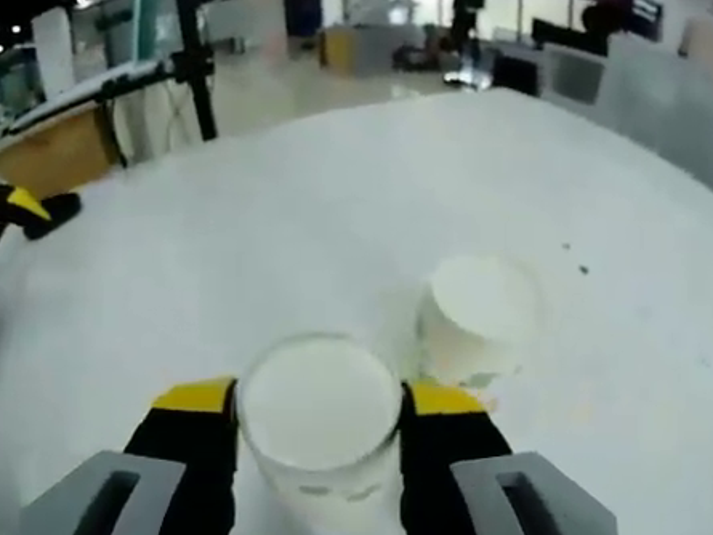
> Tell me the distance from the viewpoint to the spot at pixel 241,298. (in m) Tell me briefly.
The spot at pixel 241,298 sits 0.238 m from the camera.
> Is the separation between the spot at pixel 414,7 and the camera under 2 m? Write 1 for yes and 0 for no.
0
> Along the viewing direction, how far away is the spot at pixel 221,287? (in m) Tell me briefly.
The spot at pixel 221,287 sits 0.246 m from the camera.
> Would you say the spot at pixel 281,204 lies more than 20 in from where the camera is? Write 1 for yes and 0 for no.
0
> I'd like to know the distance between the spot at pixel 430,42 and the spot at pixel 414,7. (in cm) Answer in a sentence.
The spot at pixel 430,42 and the spot at pixel 414,7 are 64.4 cm apart.
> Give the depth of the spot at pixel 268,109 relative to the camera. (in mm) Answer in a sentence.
The camera sees the spot at pixel 268,109 at a depth of 3333 mm.
